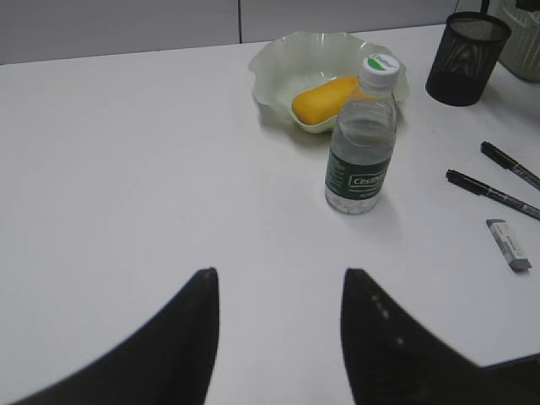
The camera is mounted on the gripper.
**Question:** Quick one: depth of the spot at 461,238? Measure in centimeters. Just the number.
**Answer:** 43.1

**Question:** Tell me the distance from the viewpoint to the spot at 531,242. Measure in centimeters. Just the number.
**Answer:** 42.9

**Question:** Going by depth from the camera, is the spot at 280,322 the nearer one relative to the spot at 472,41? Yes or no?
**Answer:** yes

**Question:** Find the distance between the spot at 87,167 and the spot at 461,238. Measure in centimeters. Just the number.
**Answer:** 42.4

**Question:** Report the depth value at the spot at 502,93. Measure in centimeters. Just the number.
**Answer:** 61.2

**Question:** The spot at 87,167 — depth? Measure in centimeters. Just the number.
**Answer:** 49.2

